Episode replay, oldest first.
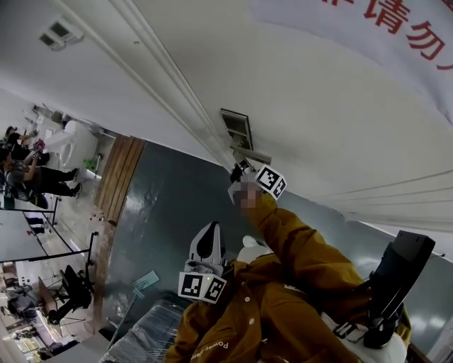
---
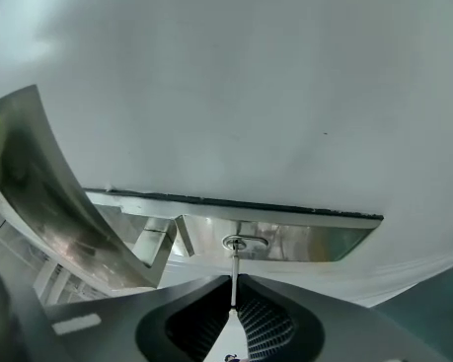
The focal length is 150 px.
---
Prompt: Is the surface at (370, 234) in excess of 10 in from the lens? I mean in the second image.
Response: no

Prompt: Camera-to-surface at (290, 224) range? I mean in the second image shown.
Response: That's 4.5 in.

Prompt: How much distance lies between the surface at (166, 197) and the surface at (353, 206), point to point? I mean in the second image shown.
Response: About 6.6 in apart.

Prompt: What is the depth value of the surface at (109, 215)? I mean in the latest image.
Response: 5.5 in.

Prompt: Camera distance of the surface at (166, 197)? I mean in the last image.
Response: That's 5.1 in.

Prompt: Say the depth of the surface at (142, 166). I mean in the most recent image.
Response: Roughly 4.5 in.

